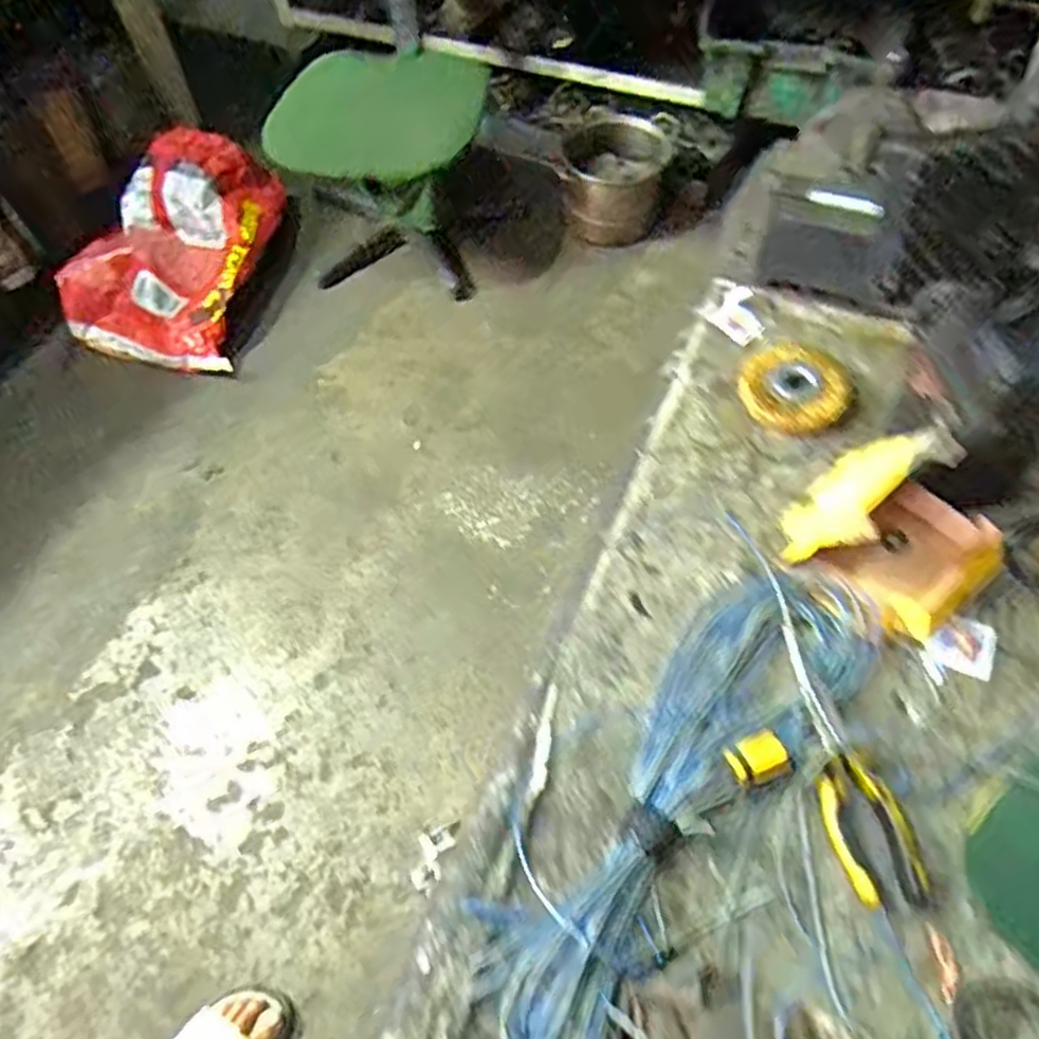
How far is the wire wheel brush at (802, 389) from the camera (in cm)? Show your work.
Edge pixels: (735, 389), (854, 389)
Physical size parallel to the image plane ≈ 11.6 cm
Apparent size = 854 - 735 = 119 px
Focal length ≈ 780 px
Distance = focal length * physical size / apparent size = 780 * 11.6 / 119 = 76.0 cm
